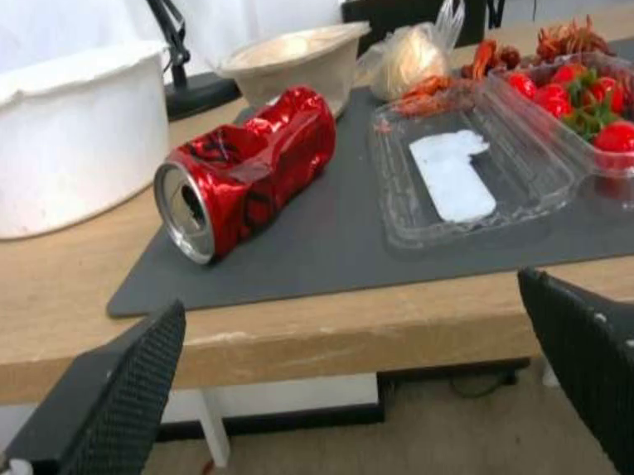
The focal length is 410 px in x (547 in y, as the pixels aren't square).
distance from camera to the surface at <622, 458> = 7.8 centimeters
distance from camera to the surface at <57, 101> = 31.8 centimeters
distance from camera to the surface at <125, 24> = 77.9 centimeters
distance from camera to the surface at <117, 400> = 8.1 centimeters
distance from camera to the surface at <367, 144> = 38.4 centimeters
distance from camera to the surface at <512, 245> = 22.4 centimeters
